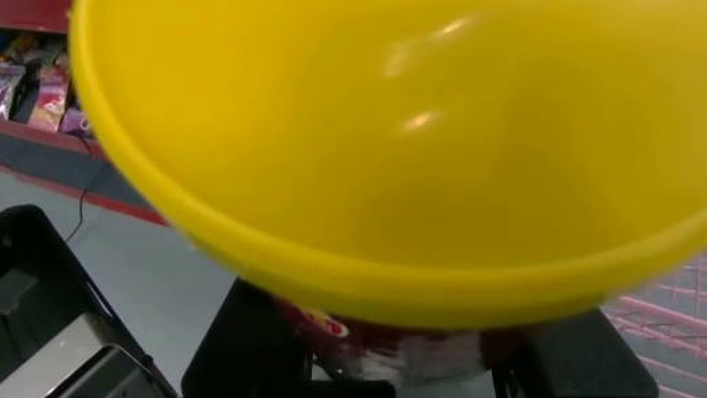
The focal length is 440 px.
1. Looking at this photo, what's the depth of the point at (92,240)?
Close to 144.9 cm.
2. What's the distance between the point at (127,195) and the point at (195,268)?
I'd say 34.0 cm.
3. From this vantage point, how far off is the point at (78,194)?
About 149.7 cm from the camera.
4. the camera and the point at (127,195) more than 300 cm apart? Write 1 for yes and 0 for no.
0
